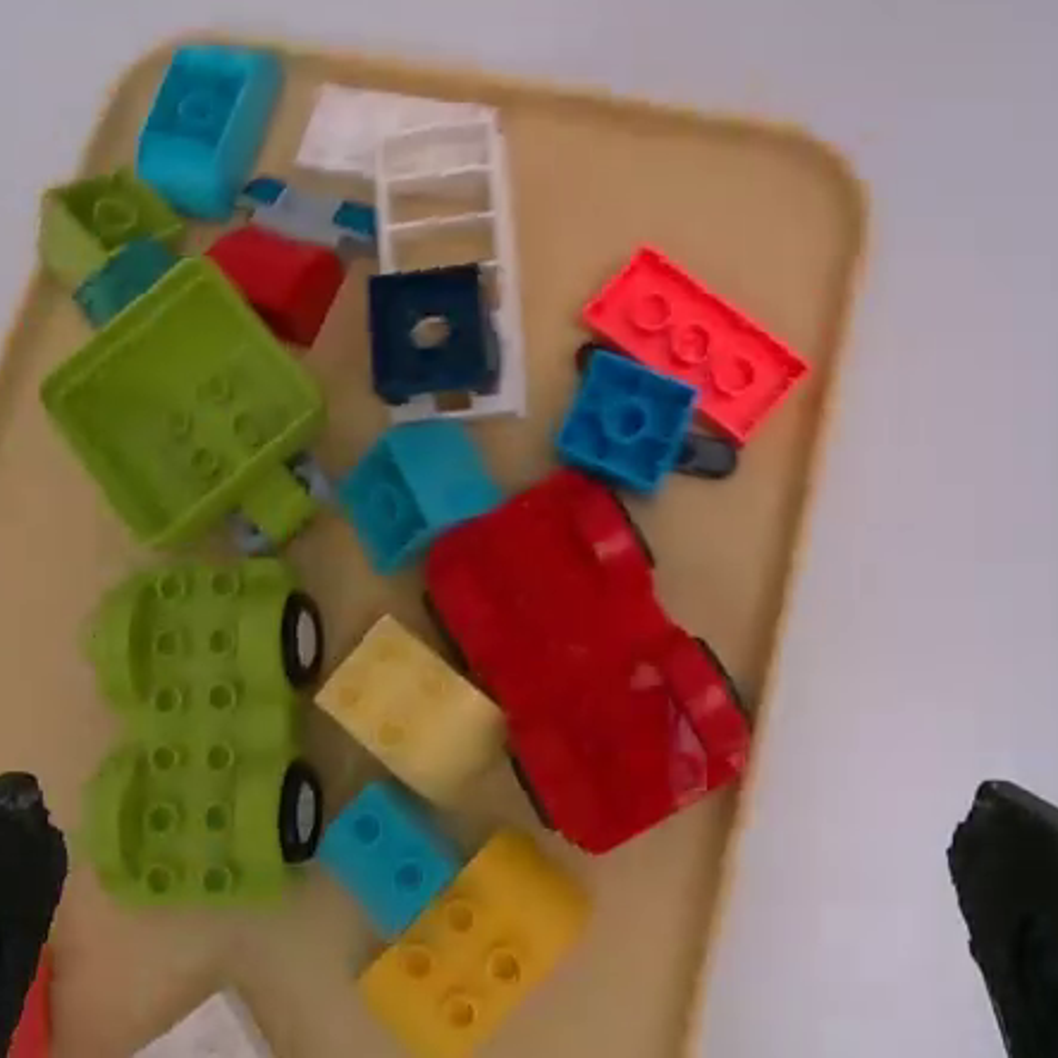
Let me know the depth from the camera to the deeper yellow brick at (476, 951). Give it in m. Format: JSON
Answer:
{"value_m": 0.241}
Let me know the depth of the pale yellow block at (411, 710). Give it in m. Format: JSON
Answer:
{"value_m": 0.254}
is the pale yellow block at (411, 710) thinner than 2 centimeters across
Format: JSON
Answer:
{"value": false}
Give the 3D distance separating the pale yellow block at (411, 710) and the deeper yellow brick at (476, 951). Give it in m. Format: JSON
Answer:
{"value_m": 0.064}
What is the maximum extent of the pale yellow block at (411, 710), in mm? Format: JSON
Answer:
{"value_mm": 52}
